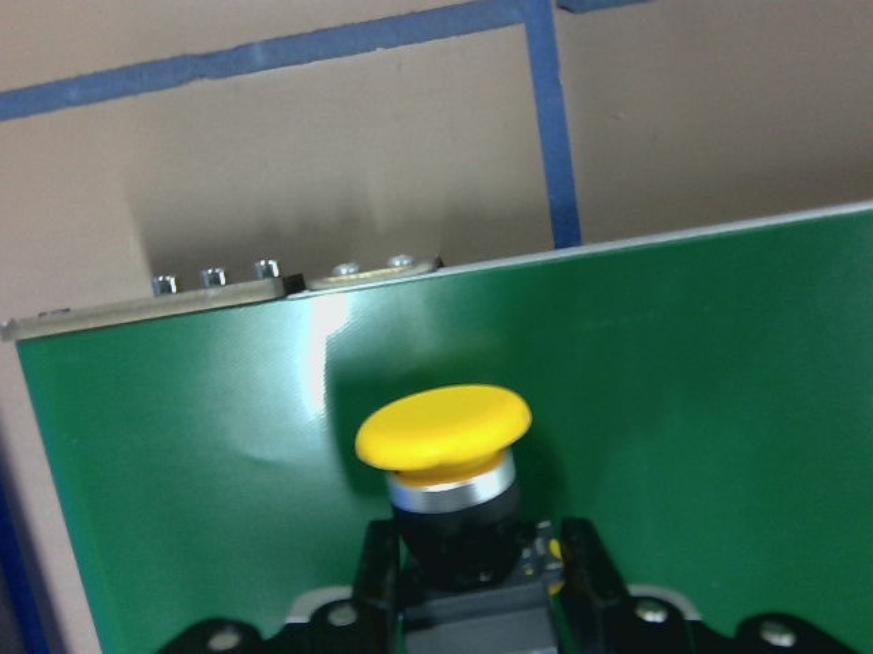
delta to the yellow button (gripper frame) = Left 10 millimetres, up 38 millimetres, back 19 millimetres.
